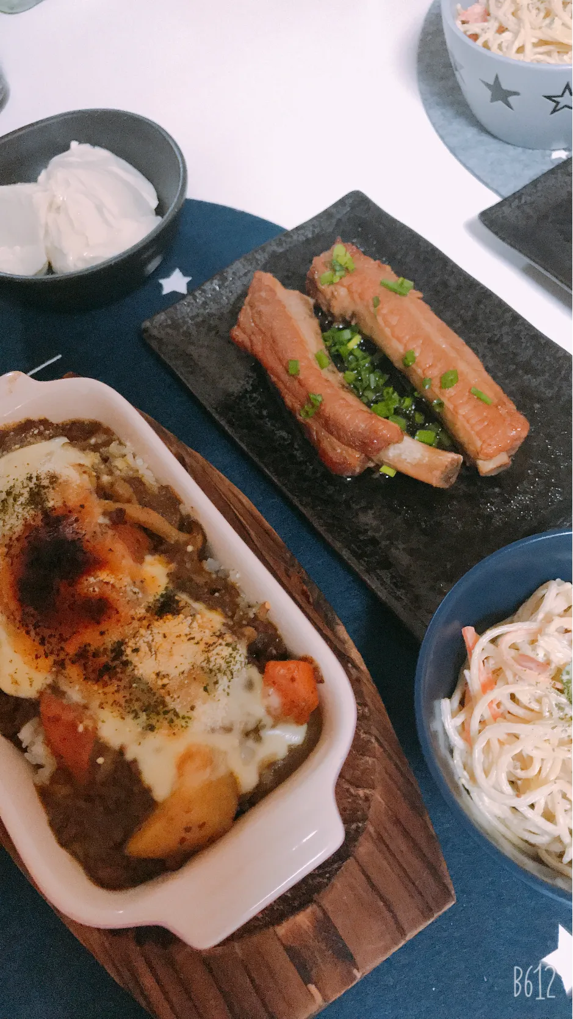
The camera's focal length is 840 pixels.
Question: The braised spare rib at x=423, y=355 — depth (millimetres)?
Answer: 365

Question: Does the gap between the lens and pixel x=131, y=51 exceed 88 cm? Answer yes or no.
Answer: No

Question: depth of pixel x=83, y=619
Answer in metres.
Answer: 0.294

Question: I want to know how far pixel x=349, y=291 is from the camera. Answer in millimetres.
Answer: 381

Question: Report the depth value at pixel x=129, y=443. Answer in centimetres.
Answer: 32.9

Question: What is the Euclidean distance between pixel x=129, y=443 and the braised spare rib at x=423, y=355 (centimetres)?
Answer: 13.3

